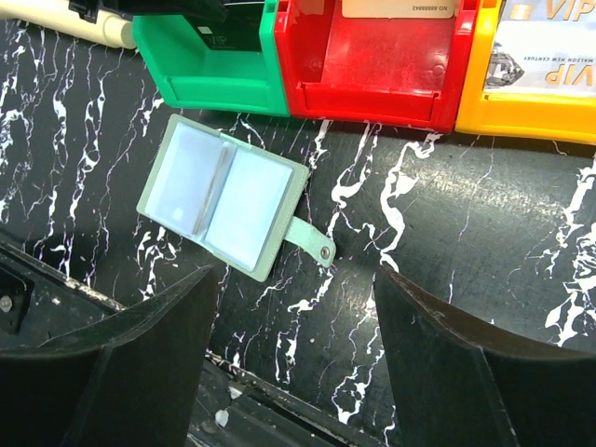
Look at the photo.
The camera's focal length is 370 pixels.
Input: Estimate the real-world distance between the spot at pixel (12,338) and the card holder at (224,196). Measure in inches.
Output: Straight line: 13.5 in.
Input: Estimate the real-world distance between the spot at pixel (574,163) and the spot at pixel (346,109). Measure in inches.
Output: Straight line: 6.3 in.
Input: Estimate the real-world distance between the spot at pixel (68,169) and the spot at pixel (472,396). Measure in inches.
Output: Straight line: 18.0 in.
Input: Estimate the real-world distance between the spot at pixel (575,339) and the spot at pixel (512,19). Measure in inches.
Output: Straight line: 8.7 in.
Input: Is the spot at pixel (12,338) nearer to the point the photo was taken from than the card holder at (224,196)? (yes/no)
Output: no
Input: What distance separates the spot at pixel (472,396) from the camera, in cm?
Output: 6.7 cm or so.
